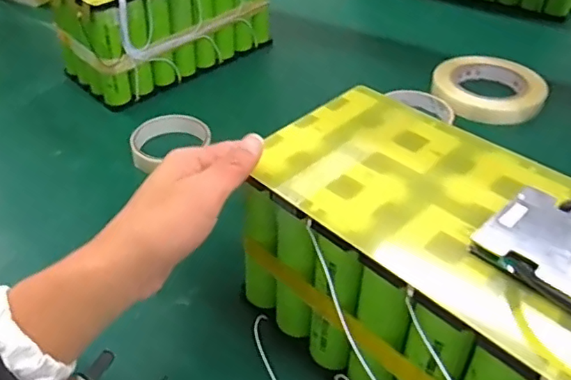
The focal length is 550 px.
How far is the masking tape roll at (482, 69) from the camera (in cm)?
67.1
